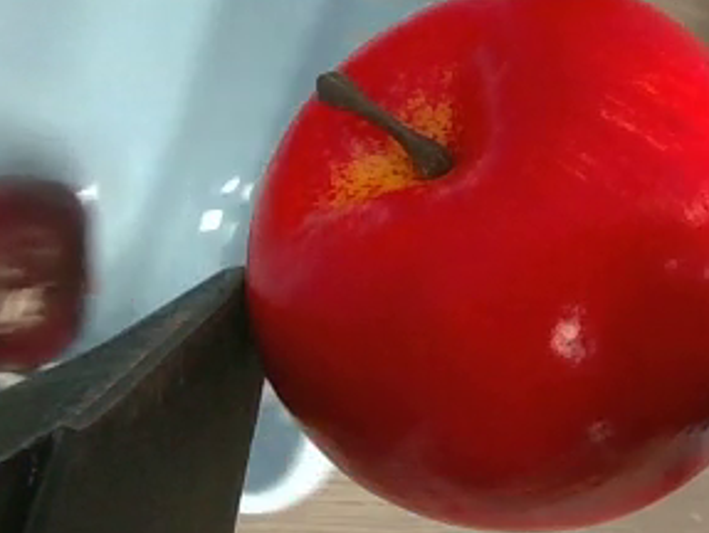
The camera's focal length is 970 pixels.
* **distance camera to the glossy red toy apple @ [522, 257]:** 10.8 cm
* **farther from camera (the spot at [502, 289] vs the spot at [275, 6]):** the spot at [275, 6]
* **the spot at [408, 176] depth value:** 12.0 cm
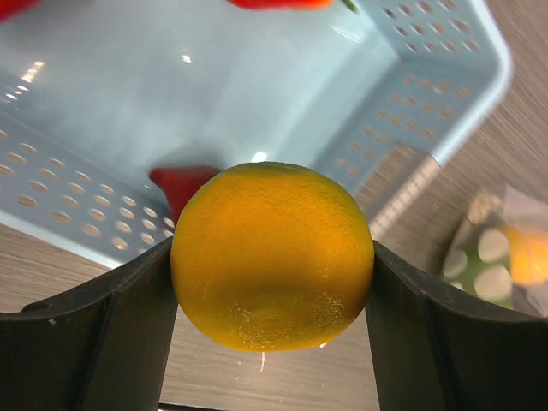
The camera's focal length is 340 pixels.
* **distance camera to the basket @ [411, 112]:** 21.5 cm
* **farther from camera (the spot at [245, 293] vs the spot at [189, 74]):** the spot at [189, 74]
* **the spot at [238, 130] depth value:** 23.4 cm
